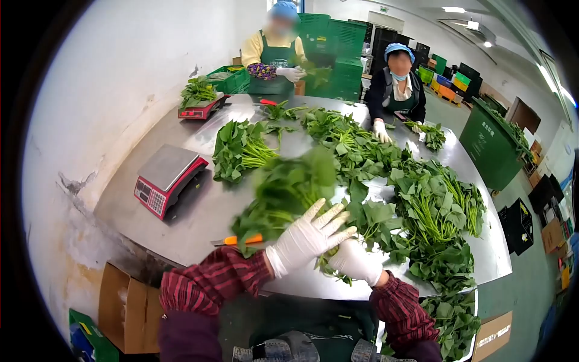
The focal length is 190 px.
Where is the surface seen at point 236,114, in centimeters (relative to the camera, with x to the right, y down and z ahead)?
(-48.6, -53.1, 115.8)

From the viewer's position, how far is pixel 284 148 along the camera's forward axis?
2.894ft

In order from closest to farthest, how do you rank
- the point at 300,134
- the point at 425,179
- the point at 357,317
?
the point at 357,317 < the point at 425,179 < the point at 300,134

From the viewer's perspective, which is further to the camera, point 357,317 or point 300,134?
point 300,134

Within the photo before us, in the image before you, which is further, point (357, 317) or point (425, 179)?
point (425, 179)

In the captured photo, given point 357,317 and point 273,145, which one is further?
point 273,145

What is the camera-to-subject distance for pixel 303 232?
30.7 cm

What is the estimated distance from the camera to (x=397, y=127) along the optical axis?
3.843 feet

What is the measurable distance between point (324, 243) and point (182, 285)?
0.256 meters

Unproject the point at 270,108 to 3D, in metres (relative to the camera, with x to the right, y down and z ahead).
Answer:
(-0.212, -0.490, 1.016)

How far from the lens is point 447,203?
599mm

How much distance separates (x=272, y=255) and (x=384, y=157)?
70.1 centimetres

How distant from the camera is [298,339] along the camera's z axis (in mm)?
269

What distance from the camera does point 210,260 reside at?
0.328m

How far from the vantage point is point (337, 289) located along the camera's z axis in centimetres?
49.4

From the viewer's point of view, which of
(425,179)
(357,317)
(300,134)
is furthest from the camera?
(300,134)

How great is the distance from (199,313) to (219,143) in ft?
2.088

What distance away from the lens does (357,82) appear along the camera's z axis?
94.39 inches

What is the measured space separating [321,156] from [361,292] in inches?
16.74

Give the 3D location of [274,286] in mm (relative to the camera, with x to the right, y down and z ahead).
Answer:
(-96, 296, 513)

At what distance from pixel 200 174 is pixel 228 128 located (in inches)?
9.36

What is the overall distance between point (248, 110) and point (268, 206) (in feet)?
3.524

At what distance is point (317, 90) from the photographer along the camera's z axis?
8.247 ft
